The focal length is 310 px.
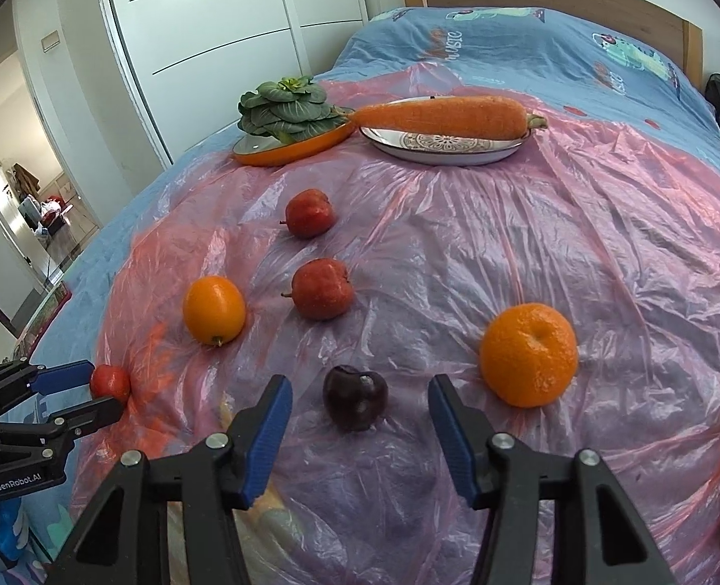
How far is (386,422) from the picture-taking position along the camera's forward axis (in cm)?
12.5

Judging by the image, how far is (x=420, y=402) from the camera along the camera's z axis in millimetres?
128

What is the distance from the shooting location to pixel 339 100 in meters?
0.410

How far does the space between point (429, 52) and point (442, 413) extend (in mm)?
1040

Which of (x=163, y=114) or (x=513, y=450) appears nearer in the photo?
(x=513, y=450)

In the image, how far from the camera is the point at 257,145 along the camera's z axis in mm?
362

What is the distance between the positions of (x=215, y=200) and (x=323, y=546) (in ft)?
0.956

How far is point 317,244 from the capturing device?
211mm

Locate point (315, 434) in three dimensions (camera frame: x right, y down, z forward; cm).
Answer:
(-2.0, 6.3, 12.6)

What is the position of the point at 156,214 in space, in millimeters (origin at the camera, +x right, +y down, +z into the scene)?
(-239, -94, 299)

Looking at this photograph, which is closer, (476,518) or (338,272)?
(476,518)

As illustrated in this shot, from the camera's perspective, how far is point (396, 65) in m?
0.715

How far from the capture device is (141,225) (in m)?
0.289

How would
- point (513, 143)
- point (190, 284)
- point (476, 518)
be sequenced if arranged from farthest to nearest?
point (513, 143) → point (190, 284) → point (476, 518)

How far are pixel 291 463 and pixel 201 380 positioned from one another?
7.5 cm

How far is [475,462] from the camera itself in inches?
2.61

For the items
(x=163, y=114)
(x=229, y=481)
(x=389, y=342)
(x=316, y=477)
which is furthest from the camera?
(x=163, y=114)

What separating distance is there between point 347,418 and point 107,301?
255 millimetres

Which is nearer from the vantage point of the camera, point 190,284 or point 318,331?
point 318,331

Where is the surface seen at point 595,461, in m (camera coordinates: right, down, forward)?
(0.064, 0.045, 0.055)

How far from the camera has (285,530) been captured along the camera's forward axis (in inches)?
3.85

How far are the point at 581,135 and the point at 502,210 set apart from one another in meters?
0.231

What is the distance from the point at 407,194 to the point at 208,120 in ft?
3.097
